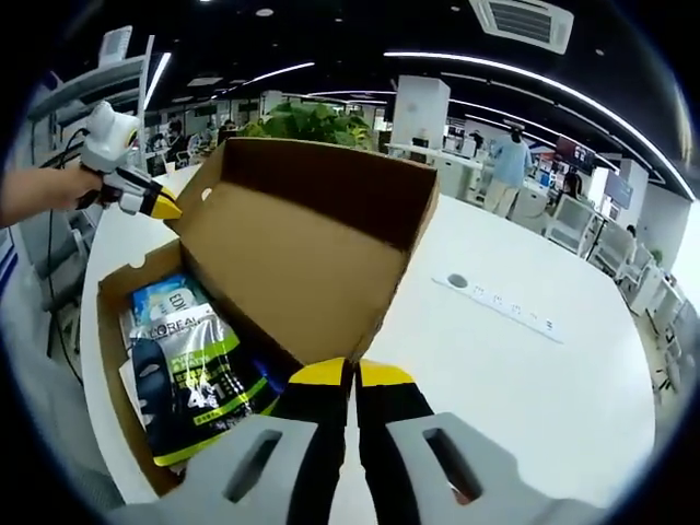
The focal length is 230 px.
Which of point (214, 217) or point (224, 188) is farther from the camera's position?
point (224, 188)

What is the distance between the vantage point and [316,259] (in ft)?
0.626

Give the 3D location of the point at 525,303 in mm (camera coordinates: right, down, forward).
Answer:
(337, 87, 348)

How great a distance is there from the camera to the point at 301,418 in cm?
6.2

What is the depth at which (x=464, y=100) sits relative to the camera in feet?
14.649

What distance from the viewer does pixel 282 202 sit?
23.0cm

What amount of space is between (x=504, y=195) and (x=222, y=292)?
2781mm

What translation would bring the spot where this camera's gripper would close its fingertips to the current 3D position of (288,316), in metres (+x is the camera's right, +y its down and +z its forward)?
(-0.061, -0.010, 0.045)

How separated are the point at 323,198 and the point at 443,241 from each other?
396 millimetres

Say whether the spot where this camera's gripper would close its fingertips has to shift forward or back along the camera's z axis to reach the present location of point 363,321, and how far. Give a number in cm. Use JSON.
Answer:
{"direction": "forward", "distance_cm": 3.3}

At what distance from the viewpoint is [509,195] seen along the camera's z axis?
209.6cm

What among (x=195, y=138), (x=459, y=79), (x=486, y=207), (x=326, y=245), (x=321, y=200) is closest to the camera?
(x=326, y=245)

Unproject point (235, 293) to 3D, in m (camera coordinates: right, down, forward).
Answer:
(-0.106, 0.032, 0.192)

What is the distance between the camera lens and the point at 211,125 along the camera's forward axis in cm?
455.9

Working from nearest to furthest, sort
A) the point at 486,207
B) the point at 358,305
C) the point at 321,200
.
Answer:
1. the point at 358,305
2. the point at 321,200
3. the point at 486,207

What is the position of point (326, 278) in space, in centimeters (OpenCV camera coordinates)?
(-2.0, 1.6, 18.2)

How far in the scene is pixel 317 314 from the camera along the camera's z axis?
170 mm

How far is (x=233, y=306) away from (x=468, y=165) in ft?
10.158

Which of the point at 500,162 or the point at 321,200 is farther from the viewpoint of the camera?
the point at 500,162

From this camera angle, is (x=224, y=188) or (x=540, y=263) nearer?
(x=224, y=188)

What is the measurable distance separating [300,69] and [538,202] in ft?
18.927

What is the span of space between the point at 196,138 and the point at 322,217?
597.2 cm

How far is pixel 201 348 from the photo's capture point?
0.167m

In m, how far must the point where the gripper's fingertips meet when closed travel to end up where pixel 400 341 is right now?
0.164

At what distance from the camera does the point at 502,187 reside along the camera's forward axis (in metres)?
2.072

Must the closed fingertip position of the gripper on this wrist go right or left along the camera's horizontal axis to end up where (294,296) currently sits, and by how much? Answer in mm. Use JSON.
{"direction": "left", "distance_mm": 57}

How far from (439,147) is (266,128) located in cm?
527.8
